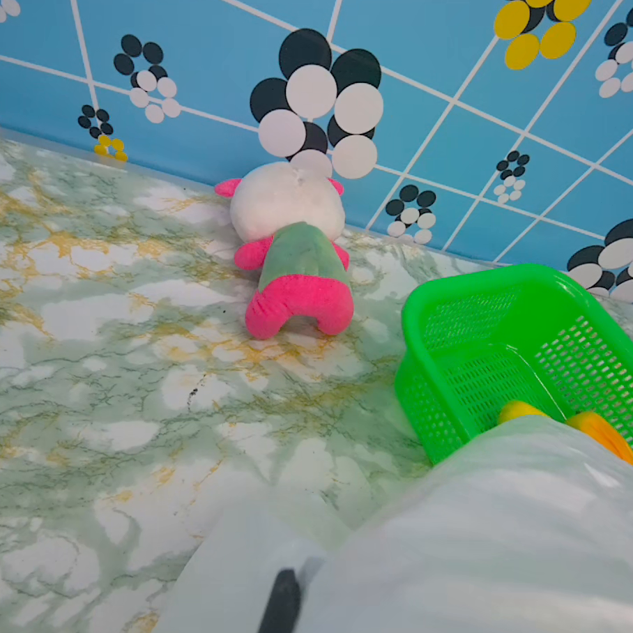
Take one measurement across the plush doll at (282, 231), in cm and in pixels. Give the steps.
Physical size ~ 16.0 cm
Edge pixels: (277, 162), (290, 317)
Size in pixels = sqrt((290 - 277)**2 + (317 - 162)**2) = 156 px
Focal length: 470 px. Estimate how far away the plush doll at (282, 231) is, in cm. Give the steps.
Distance = focal length * physical size / size in pixels = 470 * 16.0 / 156 = 48.2 cm
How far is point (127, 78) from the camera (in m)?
0.498
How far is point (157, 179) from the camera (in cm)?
54.2
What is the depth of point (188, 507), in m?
0.355
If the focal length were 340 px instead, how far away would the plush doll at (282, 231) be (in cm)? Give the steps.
Distance = focal length * physical size / size in pixels = 340 * 16.0 / 156 = 34.9 cm
